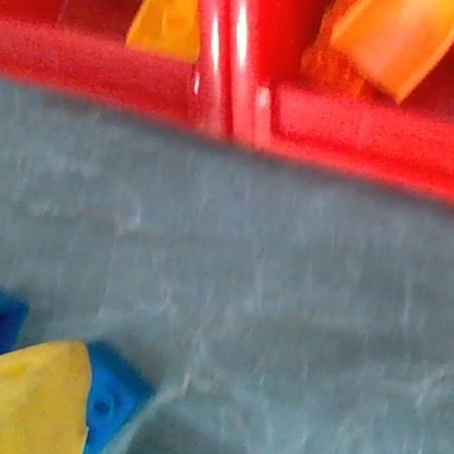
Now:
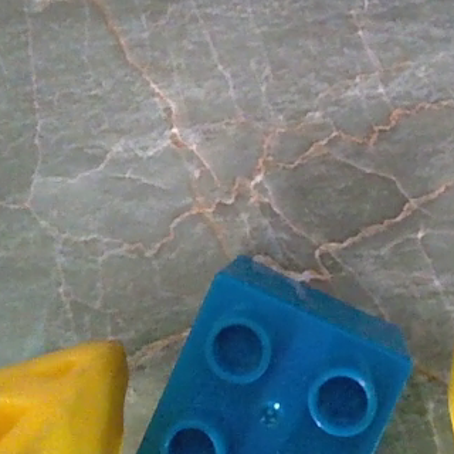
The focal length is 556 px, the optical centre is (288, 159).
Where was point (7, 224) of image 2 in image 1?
[83, 328]
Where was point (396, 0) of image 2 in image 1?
[273, 265]
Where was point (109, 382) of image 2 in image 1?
on the gripper
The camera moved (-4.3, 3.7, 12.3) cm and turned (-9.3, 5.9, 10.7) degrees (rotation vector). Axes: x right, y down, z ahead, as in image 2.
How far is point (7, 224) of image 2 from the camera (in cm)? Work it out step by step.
Same point in image 1: (83, 328)
Lens distortion: small
With the camera's turn undone = (83, 328) rotated by (9.3, -5.9, -10.7) degrees = (53, 278)
Shift in y = 278 − 224 = 54 px
Pixels from centre = 278 − 159 = 119 px
Depth = (focal length × move down − pixels from centre × move ahead) ÷ shift = (556 × 3.7 − 119 × 12.3) ÷ 54 = (2057.2 − 1463.7) ÷ 54 = 593.5 ÷ 54 = 11.0 cm
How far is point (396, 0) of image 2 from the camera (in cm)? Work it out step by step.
Same point in image 1: (273, 265)
Lens distortion: small
With the camera's turn undone = (273, 265) rotated by (9.3, -5.9, -10.7) degrees = (228, 181)
Shift in y = 181 − 0 = 181 px
Pixels from centre = 181 − 159 = 22 px
Depth = (focal length × move down − pixels from centre × move ahead) ÷ shift = (556 × 3.7 − 22 × 12.3) ÷ 181 = (2057.2 − 270.6) ÷ 181 = 1786.6 ÷ 181 = 9.9 cm
